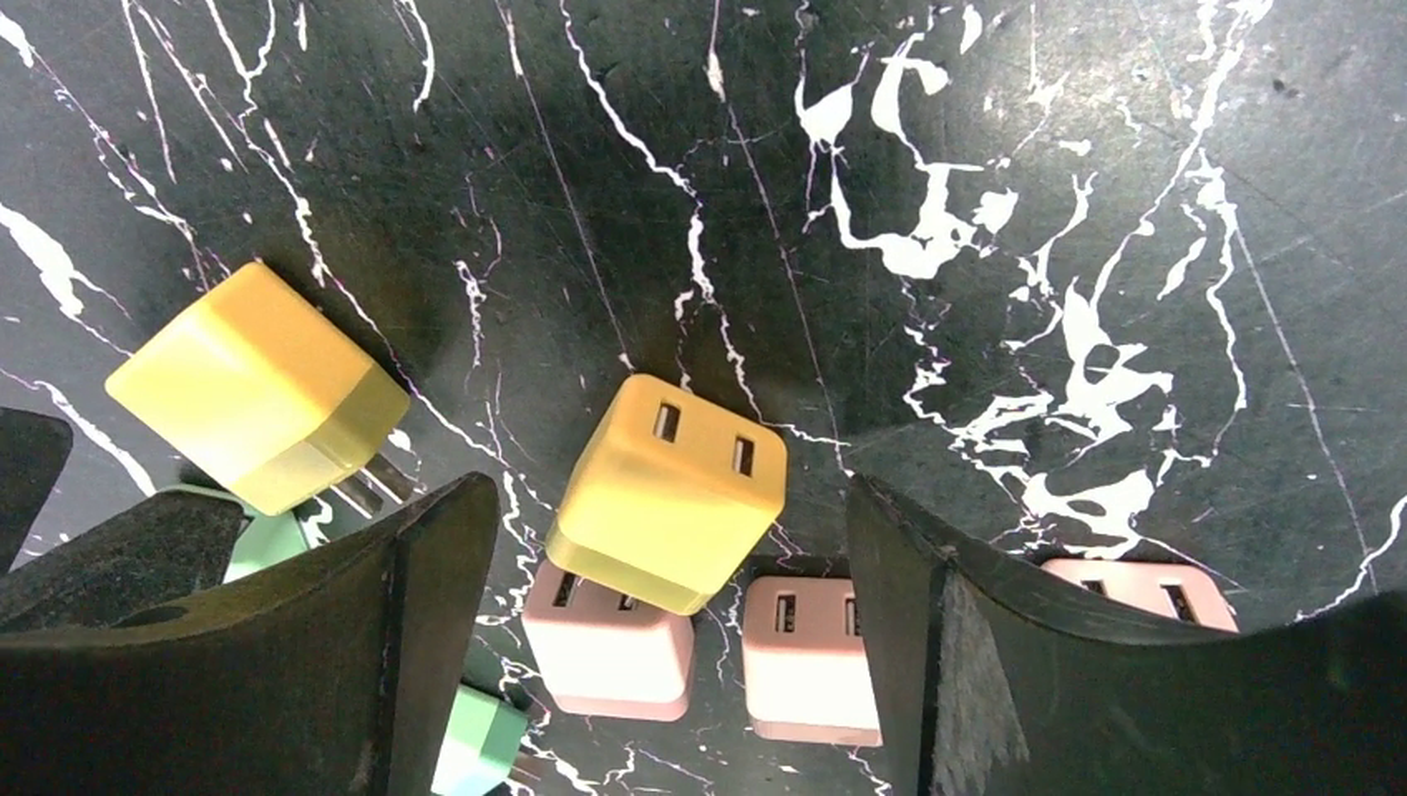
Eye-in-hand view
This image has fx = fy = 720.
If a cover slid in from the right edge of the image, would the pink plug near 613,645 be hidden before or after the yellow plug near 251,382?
before
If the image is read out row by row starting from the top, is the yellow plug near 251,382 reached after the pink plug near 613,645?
no
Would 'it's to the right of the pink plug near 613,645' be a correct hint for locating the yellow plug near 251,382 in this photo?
no
